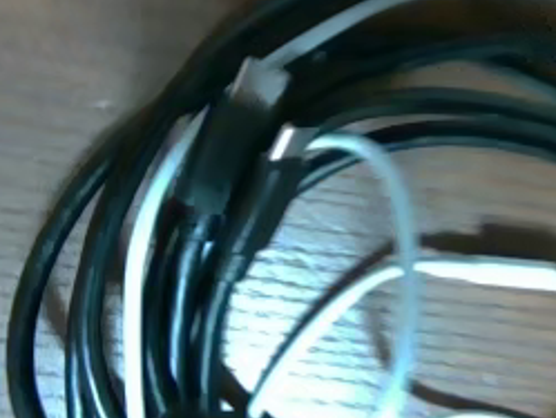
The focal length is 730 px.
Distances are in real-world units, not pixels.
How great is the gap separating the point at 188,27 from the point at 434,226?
6.0cm

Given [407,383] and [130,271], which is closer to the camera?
[130,271]

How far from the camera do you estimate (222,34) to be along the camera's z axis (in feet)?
0.437

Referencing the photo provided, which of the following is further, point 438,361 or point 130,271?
point 438,361

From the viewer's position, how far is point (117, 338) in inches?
5.97

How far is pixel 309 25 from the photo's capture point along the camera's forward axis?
12.8cm

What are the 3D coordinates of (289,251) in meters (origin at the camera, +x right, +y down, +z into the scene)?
(0.003, 0.008, 0.148)

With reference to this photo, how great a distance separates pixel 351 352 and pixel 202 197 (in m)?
0.051

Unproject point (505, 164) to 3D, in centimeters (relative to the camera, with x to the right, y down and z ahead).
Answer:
(4.6, -0.9, 14.1)

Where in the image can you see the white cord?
[407,260]

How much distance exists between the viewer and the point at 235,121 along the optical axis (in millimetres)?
123

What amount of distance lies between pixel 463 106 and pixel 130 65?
61 millimetres

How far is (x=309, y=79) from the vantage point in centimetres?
12.8

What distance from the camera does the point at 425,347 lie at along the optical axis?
15.4 centimetres

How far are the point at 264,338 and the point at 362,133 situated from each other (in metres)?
0.049

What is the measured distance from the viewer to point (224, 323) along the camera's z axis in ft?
0.461

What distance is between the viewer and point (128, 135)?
13.8 cm
